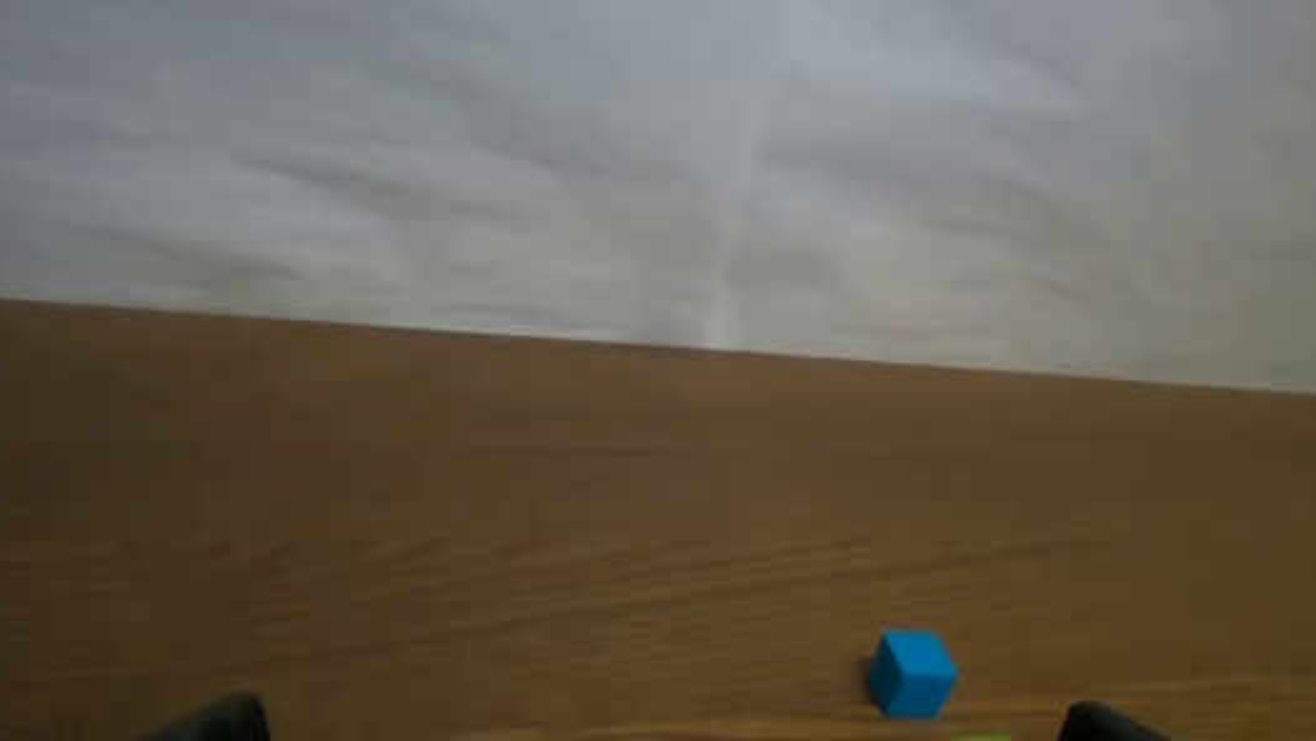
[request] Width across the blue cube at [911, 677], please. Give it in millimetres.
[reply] 37
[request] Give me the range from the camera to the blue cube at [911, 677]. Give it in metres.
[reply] 0.344
